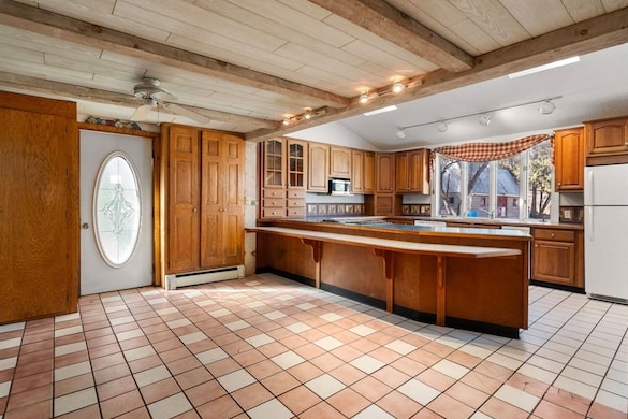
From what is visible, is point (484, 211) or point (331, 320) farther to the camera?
point (484, 211)

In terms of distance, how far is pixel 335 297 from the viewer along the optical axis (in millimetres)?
4310

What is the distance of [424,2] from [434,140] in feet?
16.4

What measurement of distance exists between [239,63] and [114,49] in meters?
0.89

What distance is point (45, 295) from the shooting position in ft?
11.2

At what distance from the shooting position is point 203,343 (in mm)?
2895

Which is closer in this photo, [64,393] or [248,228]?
[64,393]

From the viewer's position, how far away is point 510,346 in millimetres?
2838

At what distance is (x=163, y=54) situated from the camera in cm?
235

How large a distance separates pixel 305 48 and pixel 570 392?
2973 mm

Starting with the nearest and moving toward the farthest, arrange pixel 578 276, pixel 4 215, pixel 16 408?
pixel 16 408
pixel 4 215
pixel 578 276

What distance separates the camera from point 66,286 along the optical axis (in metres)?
3.53

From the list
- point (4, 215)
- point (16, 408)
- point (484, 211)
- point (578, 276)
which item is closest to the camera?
point (16, 408)

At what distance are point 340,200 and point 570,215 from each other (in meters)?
3.93

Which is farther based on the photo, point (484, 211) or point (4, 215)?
point (484, 211)

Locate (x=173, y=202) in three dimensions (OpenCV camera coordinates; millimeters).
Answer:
(-2006, -102, 4654)

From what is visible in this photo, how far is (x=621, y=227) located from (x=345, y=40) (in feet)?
14.0

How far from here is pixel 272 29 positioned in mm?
2118

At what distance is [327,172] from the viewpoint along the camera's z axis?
20.9 ft

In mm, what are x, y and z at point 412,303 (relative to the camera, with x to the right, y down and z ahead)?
(1048, 994, 3463)

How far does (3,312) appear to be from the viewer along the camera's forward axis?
3.24m

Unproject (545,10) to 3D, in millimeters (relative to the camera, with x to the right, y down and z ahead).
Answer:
(1319, -1133, 1822)

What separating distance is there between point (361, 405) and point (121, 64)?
3102 mm
